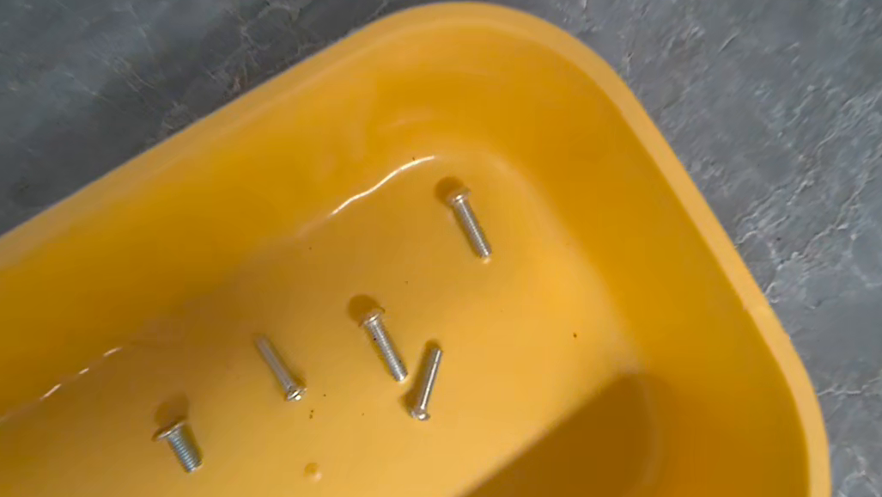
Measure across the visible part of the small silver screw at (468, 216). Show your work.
Real span ≈ 2.4 cm
Edges: (456, 192), (489, 258)
Span in the image = √((489 − 456)² + (258 − 192)²) = 74 px
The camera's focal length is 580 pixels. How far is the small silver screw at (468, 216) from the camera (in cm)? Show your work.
Distance from the camera = focal length × real span ÷ span in the image = 580 × 2.4 ÷ 74 = 18.8 cm
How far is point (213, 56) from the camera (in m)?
0.206
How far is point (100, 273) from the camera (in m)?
0.157
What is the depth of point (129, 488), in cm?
18.0
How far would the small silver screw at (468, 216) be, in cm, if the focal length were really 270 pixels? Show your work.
Distance from the camera = focal length × real span ÷ span in the image = 270 × 2.4 ÷ 74 = 8.8 cm
